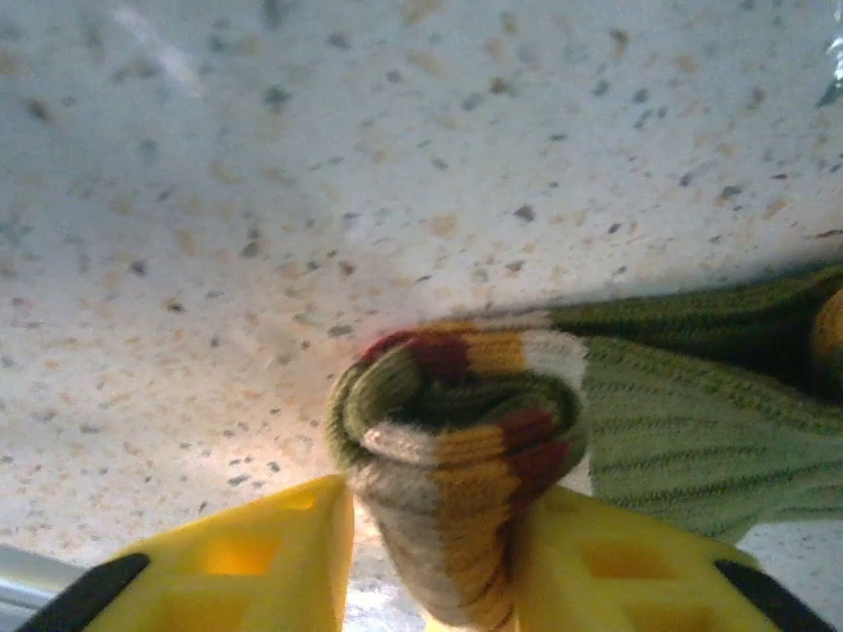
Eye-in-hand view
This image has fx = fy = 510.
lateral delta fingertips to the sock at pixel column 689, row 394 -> right: 4.3 centimetres
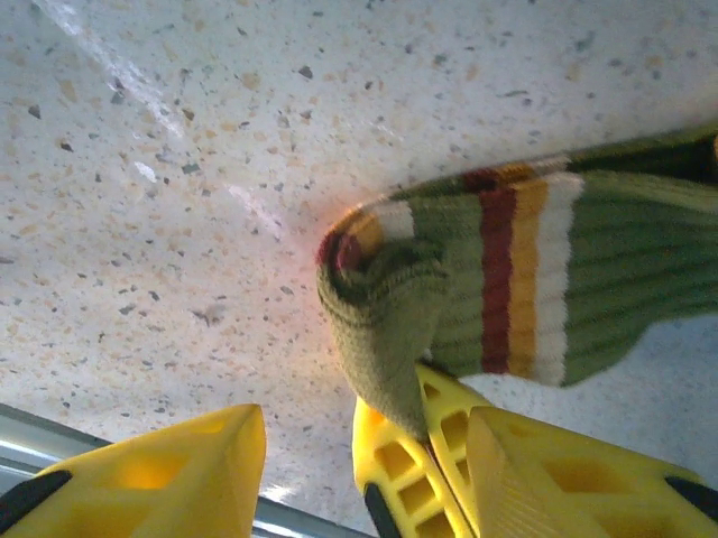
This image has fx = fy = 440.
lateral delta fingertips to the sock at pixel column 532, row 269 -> right: 4.9 centimetres
